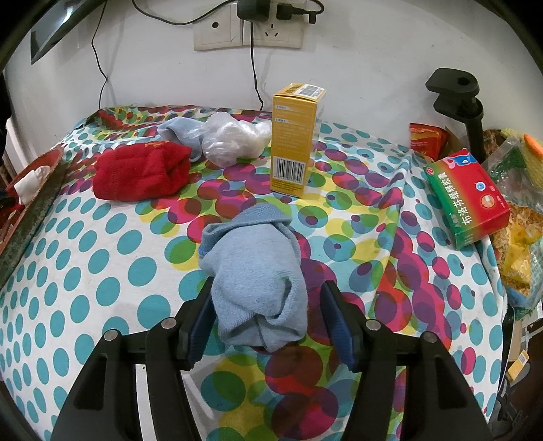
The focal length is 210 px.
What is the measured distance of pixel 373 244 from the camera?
0.135 metres

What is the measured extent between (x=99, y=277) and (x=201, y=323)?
11.4 centimetres

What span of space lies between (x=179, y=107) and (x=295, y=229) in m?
0.335

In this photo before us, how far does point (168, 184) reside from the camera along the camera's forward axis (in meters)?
0.168

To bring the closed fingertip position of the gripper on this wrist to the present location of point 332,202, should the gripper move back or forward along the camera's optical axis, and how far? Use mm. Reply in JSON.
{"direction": "forward", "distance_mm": 48}

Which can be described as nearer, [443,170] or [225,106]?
[443,170]

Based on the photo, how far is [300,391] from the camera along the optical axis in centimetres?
8.4

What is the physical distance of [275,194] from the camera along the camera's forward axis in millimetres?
180

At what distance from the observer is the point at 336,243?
0.150 metres

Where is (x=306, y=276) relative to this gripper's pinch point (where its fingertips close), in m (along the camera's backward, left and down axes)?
(-0.004, -0.022, -0.006)

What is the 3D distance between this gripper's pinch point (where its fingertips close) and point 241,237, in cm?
4.3

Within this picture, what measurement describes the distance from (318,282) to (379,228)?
0.063 m

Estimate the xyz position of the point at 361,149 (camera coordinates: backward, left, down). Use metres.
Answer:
(-0.242, -0.119, -0.106)

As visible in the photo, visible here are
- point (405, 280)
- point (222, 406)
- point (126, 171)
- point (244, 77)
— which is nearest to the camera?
point (222, 406)

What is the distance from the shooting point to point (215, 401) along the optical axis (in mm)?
82

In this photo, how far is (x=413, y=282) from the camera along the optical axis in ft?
0.421

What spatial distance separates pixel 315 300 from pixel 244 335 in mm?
53

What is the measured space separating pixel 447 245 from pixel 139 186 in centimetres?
29.8

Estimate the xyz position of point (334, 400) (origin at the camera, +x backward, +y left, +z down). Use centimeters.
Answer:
(-8.3, -3.5, 9.4)

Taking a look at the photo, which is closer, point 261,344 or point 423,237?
point 261,344

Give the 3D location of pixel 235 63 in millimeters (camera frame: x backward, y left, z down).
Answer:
(-243, 54, -257)

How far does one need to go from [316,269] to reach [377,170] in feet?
0.514

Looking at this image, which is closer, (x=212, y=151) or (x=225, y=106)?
(x=212, y=151)

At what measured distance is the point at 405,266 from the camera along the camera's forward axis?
13.8 cm

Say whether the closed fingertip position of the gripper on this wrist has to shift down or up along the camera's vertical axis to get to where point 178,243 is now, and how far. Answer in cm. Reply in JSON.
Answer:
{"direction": "up", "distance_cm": 2.7}

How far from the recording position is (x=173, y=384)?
44 millimetres

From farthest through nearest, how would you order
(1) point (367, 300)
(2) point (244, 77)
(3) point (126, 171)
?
(2) point (244, 77)
(3) point (126, 171)
(1) point (367, 300)
